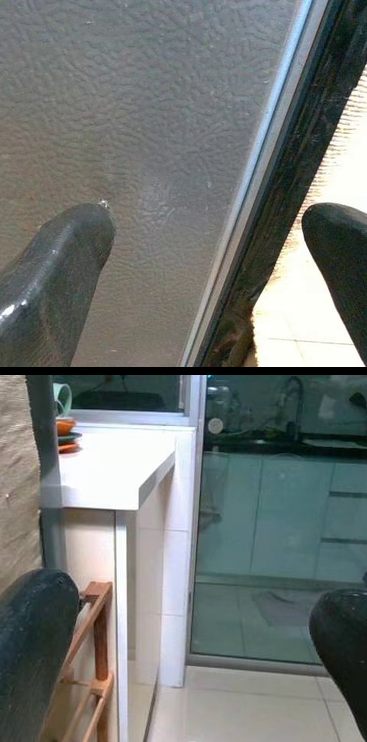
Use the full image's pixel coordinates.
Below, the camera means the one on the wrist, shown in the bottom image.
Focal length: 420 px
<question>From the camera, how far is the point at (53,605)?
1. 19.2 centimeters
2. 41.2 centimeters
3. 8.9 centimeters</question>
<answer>3.</answer>
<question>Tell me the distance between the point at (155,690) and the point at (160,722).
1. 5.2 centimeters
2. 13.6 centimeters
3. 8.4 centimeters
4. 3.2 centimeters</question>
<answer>3.</answer>
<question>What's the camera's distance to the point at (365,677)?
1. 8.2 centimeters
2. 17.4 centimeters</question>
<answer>1.</answer>
